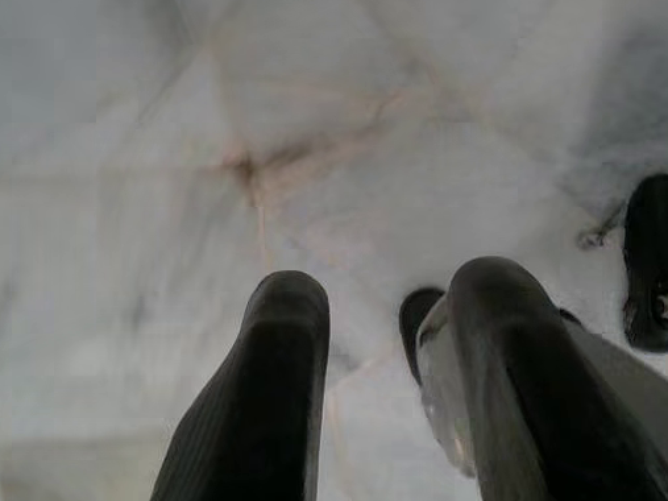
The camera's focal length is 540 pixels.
| the pale marble floor at pixel x=127, y=150 depth | 63.4 centimeters. |
| depth reading for the spot at x=523, y=223 | 59.9 centimeters. |
| the spot at x=283, y=119 depth | 61.7 centimeters. |
| sensor-to-spot at x=58, y=256 distance | 65.3 centimeters. |
| the spot at x=386, y=305 depth value | 62.0 centimeters. |
| estimated depth of the spot at x=88, y=169 | 63.9 centimeters. |
